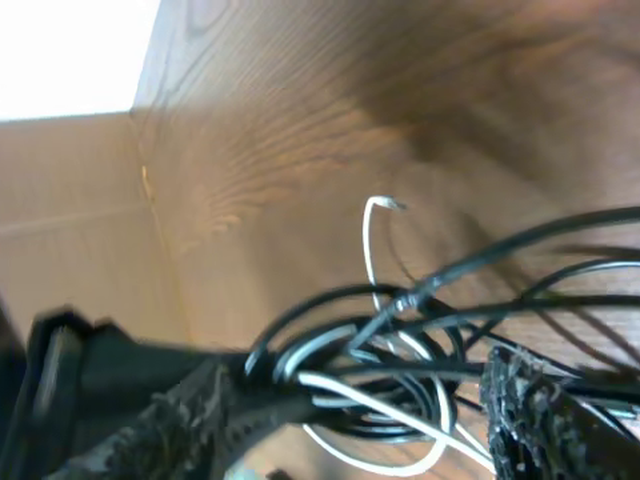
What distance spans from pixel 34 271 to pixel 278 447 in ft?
1.968

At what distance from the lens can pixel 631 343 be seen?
18.0 centimetres

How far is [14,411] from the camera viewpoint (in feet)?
0.496

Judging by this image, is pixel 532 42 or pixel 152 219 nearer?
pixel 532 42

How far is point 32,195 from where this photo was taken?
2.920 feet

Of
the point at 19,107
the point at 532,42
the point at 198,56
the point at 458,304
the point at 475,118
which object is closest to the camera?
the point at 532,42

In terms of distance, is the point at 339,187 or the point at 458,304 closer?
the point at 458,304

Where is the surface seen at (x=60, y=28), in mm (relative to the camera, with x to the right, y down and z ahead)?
(-397, -325, 683)

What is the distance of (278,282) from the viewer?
0.503 metres

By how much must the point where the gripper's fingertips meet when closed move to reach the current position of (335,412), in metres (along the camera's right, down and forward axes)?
(0.000, 0.030, 0.066)

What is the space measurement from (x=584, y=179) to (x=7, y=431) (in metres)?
0.237

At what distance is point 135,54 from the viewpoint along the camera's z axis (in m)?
0.793

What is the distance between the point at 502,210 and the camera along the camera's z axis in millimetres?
221

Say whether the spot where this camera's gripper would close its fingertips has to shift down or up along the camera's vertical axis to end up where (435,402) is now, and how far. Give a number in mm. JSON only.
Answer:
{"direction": "down", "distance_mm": 27}

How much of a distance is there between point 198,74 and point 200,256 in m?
0.323

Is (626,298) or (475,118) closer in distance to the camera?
(626,298)

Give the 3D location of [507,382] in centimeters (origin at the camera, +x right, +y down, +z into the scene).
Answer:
(3.4, 2.6, 7.6)

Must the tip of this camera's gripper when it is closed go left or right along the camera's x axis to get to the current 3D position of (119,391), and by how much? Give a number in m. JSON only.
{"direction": "left", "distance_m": 0.077}

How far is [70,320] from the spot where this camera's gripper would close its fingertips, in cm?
13.7

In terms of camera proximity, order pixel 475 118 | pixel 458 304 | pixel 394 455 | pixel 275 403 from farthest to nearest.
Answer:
pixel 394 455 > pixel 458 304 > pixel 475 118 > pixel 275 403

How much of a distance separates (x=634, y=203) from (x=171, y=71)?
2.109 ft

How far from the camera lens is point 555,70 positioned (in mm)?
180

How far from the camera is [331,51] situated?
31.4cm

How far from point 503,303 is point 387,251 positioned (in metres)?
0.098

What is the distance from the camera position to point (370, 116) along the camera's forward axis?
294 millimetres

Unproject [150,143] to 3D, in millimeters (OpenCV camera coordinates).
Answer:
(-341, -195, 892)

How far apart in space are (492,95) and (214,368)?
0.190 meters
